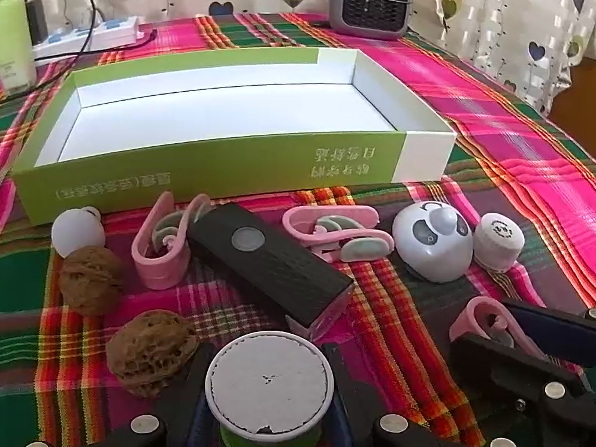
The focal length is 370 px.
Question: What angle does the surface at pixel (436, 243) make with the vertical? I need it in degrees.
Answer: 65

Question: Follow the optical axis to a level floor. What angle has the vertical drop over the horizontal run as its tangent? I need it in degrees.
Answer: 43

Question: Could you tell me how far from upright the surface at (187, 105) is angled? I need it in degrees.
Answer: 89

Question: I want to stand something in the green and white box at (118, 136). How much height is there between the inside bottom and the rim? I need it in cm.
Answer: 3.4

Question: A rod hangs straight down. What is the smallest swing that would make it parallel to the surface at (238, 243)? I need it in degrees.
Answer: 86

